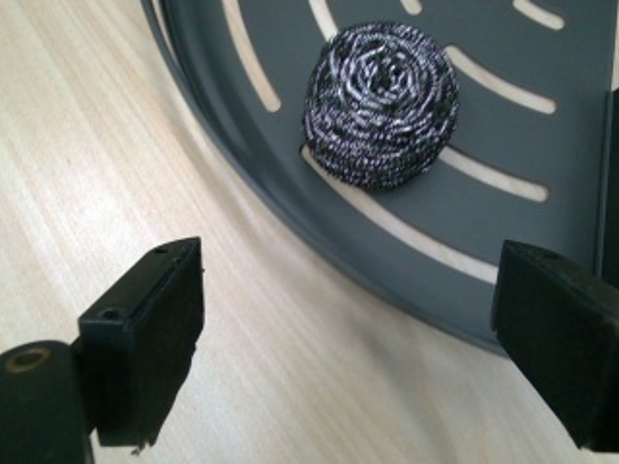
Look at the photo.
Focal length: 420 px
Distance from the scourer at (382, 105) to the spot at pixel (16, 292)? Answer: They're about 0.179m apart.
